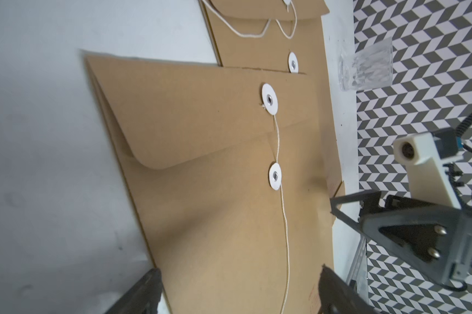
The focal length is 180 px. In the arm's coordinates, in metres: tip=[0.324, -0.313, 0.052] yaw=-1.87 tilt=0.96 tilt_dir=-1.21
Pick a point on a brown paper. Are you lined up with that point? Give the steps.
Brown paper: pixel (208, 204)
Where the gripper would land, going straight down: (196, 257)
Error right in the picture ≈ 0.009 m
Error up in the picture ≈ 0.030 m
Picture right, in the arm's axes = (cos(yaw), sin(yaw)) = (cos(-1.87), sin(-1.87)) = (-0.295, -0.956)
Picture up, in the arm's axes = (-sin(yaw), cos(yaw)) = (0.956, -0.295)
Move = error right × picture right + error up × picture up = 0.009 × (-0.295, -0.956) + 0.030 × (0.956, -0.295) = (0.026, -0.017) m
Goal = tip + move = (0.324, -0.313) + (0.026, -0.017) = (0.350, -0.330) m
Length of the move = √(0.026² + (-0.017)²) = 0.031 m
Lined up (within 0.02 m)? 0.031 ≥ 0.02, so no
